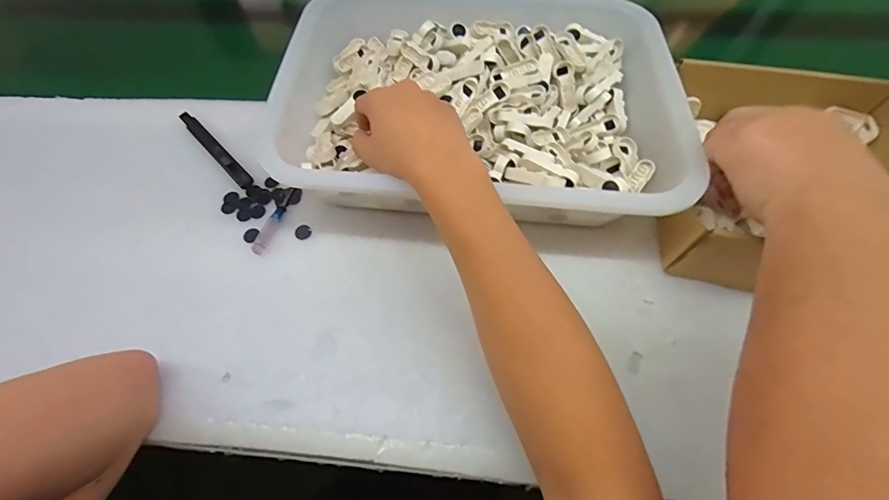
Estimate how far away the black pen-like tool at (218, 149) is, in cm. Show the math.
Opposite edges: (180, 113), (251, 187)
True size across the line of sight ≈ 10.8 cm
Size in pixels = √((251 - 180)² + (187 - 113)²) = 103 px
Focal length ≈ 440 px
Distance = focal length × true size / size in pixels = 440 × 10.8 / 103 = 46.1 cm
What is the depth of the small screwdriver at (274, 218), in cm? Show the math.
Opposite edges: (297, 189), (254, 253)
True size across the line of sight ≈ 7.2 cm
Size in pixels = √((297 - 254)² + (253 - 189)²) = 77 px
Distance = focal length × true size / size in pixels = 440 × 7.2 / 77 = 41.1 cm
